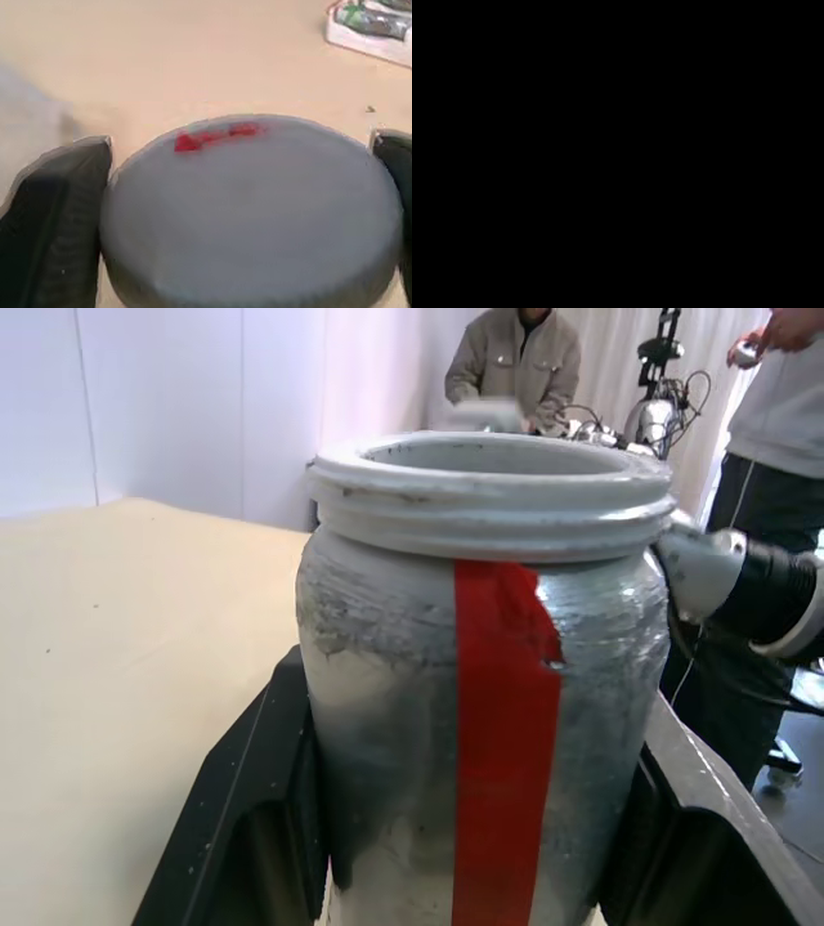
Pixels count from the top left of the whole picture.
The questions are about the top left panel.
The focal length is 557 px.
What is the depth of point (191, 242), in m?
0.079
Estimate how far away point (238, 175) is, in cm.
9.2
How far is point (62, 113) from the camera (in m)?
0.316
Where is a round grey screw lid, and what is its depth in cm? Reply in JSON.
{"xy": [251, 224], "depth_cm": 8.1}
